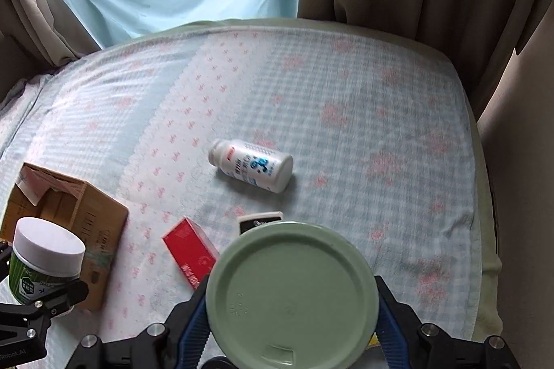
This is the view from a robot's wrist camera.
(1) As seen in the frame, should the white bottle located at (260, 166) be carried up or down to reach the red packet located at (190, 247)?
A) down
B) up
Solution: A
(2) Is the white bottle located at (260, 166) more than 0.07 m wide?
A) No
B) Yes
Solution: A
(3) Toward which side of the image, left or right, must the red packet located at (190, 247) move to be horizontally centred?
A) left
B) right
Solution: B
